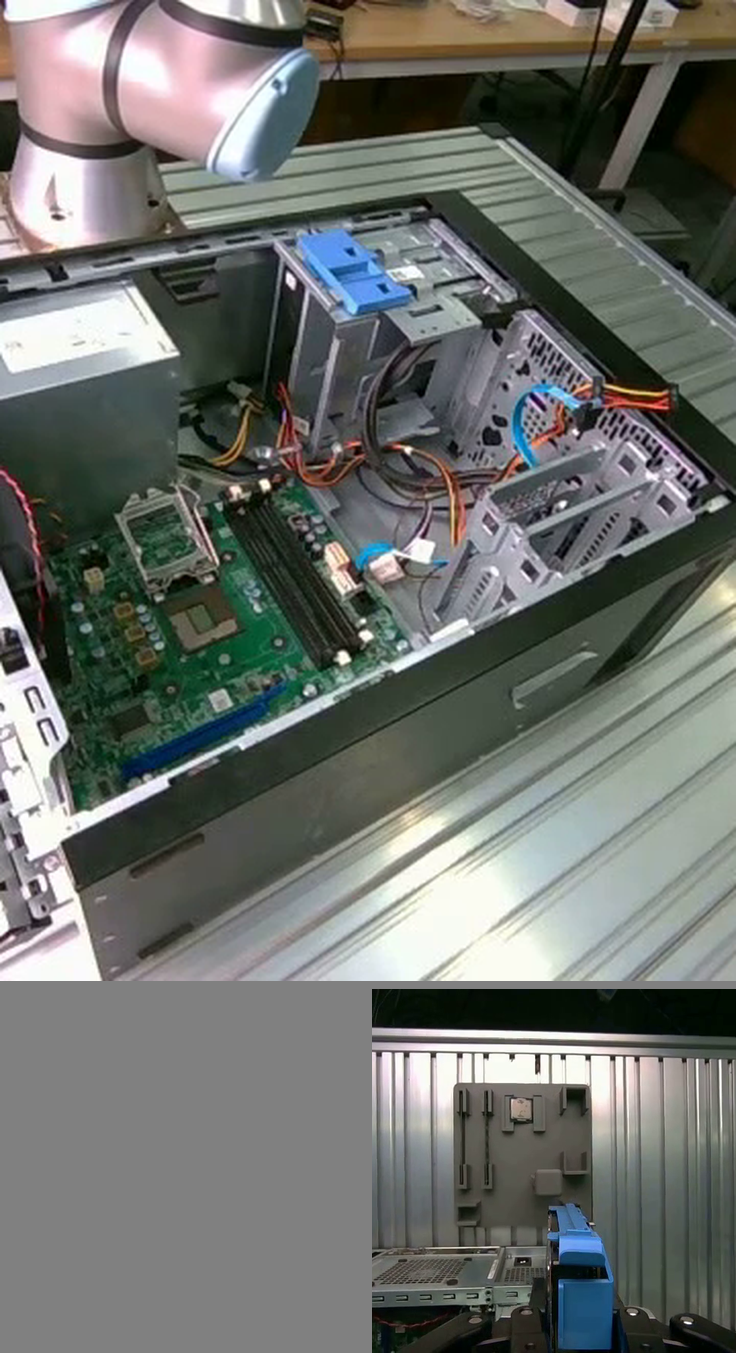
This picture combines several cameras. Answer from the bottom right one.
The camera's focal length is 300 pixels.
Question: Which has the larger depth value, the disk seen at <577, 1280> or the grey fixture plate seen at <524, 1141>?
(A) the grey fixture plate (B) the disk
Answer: (A)

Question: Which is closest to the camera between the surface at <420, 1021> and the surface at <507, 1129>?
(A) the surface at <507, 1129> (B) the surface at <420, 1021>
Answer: (A)

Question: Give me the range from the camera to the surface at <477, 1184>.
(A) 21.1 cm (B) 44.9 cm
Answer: (B)

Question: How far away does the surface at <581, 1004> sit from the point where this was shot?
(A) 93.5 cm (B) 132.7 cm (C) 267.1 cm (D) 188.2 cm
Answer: (B)

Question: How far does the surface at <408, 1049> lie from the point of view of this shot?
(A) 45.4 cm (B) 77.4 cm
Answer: (A)

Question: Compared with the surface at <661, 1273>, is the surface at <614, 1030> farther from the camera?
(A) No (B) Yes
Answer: (B)

